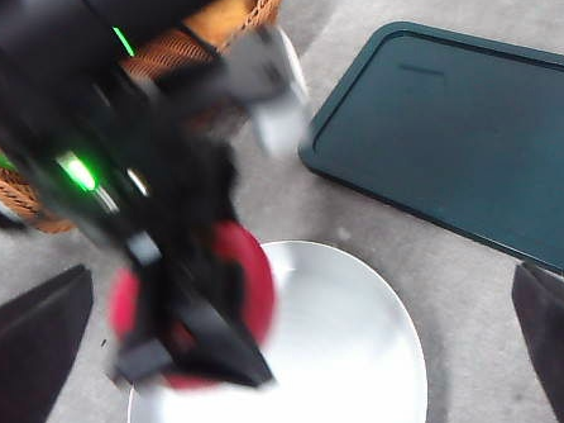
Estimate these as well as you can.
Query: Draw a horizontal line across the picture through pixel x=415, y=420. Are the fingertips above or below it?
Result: above
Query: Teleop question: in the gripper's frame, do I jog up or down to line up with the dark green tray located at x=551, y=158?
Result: down
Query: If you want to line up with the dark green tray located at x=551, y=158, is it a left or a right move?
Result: right
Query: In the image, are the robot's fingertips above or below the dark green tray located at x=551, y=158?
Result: below
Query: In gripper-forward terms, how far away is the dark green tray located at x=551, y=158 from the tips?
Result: 0.248 meters
